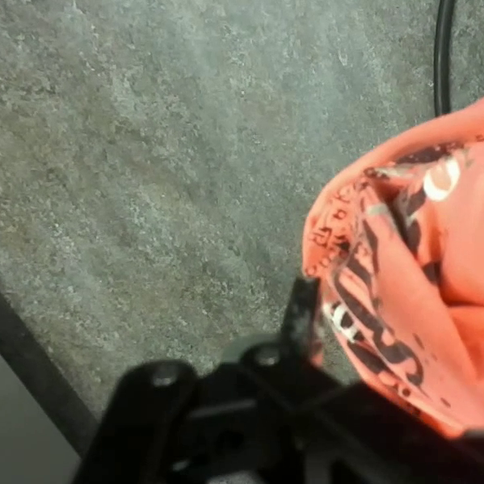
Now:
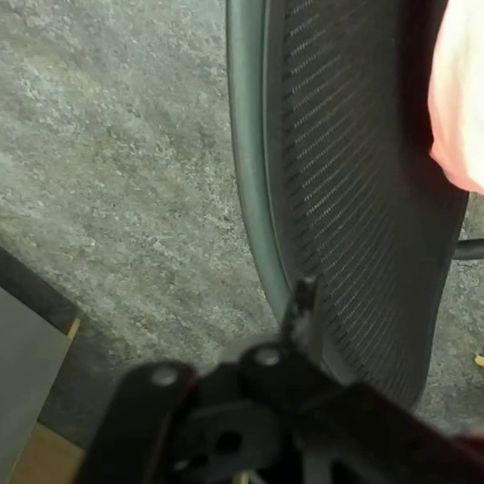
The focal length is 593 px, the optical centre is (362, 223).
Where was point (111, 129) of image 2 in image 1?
[207, 265]
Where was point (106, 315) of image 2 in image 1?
hidden
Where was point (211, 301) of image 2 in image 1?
hidden
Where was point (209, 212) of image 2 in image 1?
hidden
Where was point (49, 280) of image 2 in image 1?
hidden
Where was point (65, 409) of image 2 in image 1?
out of view
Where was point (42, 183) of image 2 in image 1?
[124, 313]
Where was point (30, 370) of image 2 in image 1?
out of view
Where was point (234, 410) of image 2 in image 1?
on the gripper
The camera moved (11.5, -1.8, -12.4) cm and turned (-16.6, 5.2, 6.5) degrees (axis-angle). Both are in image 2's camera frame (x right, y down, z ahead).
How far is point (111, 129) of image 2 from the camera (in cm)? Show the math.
Match in image 1: (207, 265)
Lens distortion: small
Without the rotation = (207, 265) rotated by (16.6, -5.2, -6.5) degrees = (140, 112)
Parallax in x = 140 - 111 = 29 px
Pixels from centre = 140 - 362 = -222 px
Depth = (focal length · move right - pixels from centre · move ahead) / parallax = (593 · 11.5 - (-222) · (-12.4)) / 29 = (6819.5 - 2752.8) / 29 = 4066.7 / 29 = 140.2 cm
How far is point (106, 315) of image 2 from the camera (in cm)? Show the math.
Match in image 1: hidden, so can't triangulate
Estimated depth ≈ 178.7 cm
